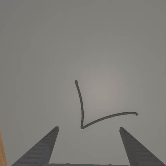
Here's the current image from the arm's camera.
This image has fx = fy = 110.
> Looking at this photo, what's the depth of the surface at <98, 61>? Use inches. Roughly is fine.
About 10 in.
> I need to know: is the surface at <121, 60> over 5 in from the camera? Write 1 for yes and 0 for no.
1
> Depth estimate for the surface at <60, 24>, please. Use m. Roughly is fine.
The surface at <60, 24> sits about 0.27 m away.
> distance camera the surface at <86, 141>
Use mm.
Around 246 mm.
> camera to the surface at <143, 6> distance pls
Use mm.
About 243 mm from the camera.
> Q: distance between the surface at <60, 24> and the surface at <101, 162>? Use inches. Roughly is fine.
Around 14 in, point to point.
